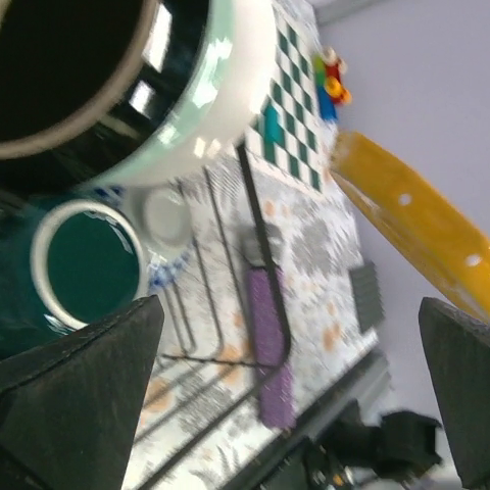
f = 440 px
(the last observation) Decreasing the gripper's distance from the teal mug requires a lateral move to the left.
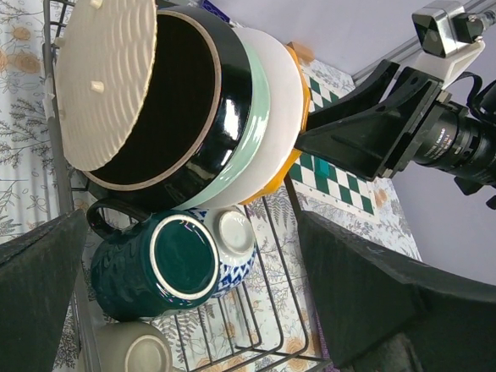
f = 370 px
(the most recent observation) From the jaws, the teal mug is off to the left as seen in the photo.
